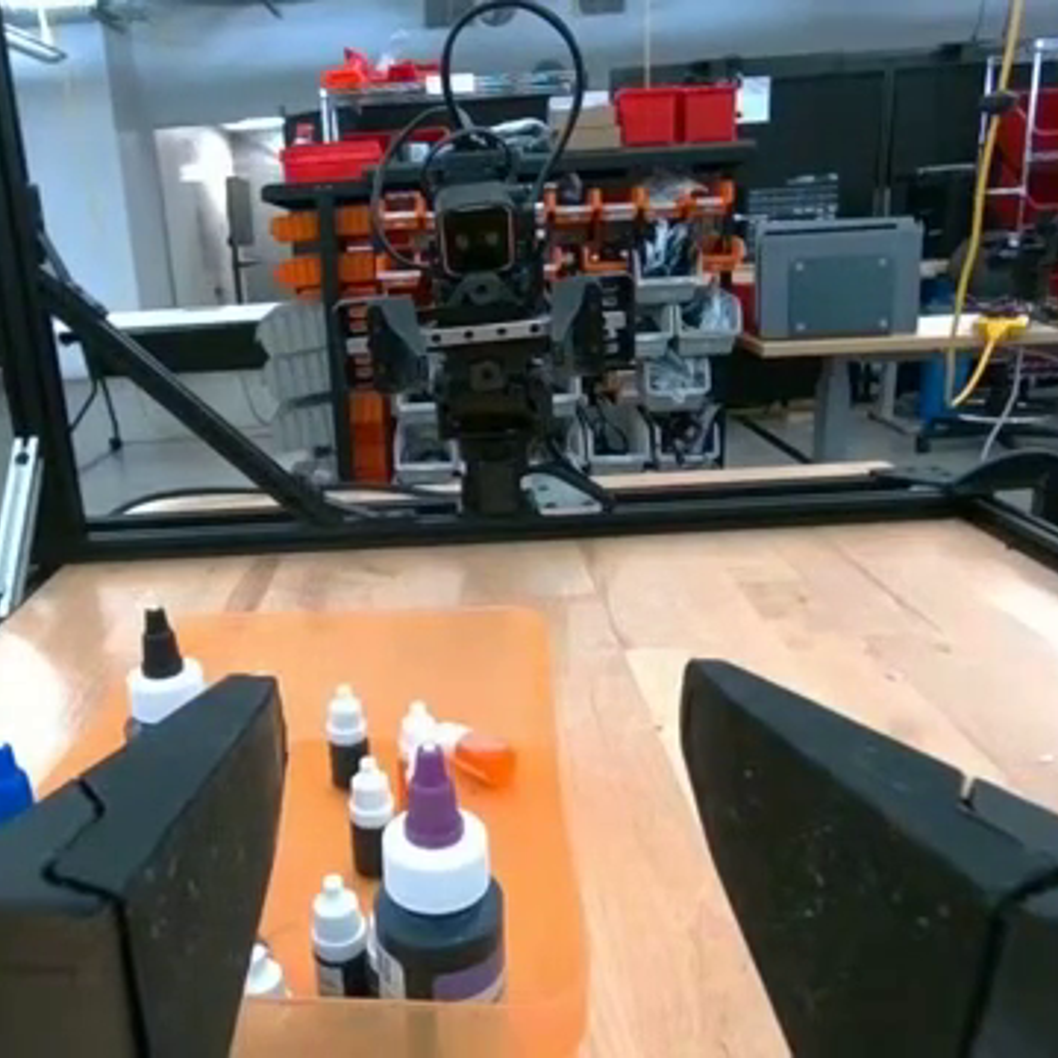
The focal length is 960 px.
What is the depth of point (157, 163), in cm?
465.5
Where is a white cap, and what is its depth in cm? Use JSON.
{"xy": [342, 709], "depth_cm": 42.7}
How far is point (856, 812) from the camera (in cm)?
7.4
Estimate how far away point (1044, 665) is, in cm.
50.4
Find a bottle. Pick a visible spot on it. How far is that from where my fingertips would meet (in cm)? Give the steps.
Where the fingertips would meet: pixel (488, 695), depth ≈ 10.9 cm
Bottle: pixel (439, 894), depth ≈ 23.6 cm
Ahead = object depth - fingertip depth = 23.6 - 10.9 = 12.7 cm
Right of the fingertips ≈ 0.0 cm
Down from the fingertips ≈ 7.1 cm
Total distance = sqrt(ahead^2 + right^2 + down^2) = sqrt(12.7^2 + 0.0^2 + 7.1^2) = 14.5 cm
